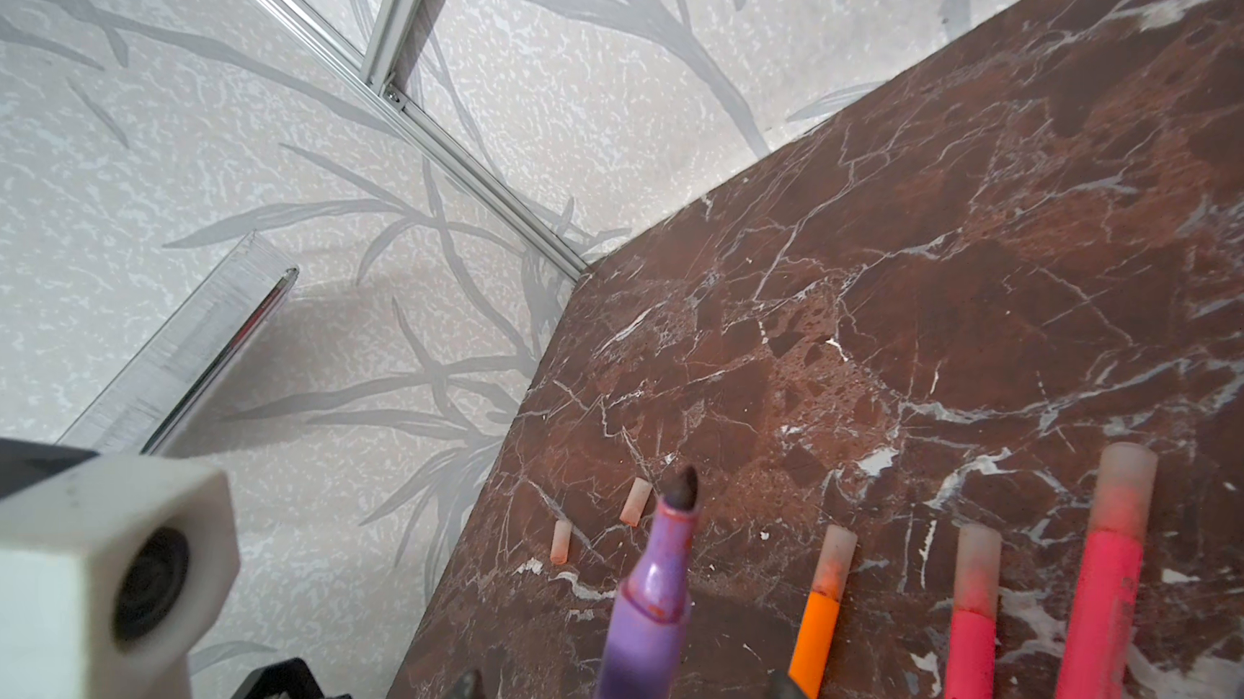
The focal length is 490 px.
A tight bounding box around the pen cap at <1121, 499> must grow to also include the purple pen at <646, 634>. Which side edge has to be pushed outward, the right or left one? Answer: left
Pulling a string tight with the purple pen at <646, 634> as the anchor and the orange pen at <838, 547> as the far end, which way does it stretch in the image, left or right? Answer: right
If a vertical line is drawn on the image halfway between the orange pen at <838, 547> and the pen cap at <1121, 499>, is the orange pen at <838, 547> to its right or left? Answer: left
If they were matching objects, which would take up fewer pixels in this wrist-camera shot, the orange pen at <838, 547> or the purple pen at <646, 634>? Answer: the orange pen
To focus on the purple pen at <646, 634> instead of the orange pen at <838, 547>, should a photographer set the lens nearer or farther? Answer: nearer
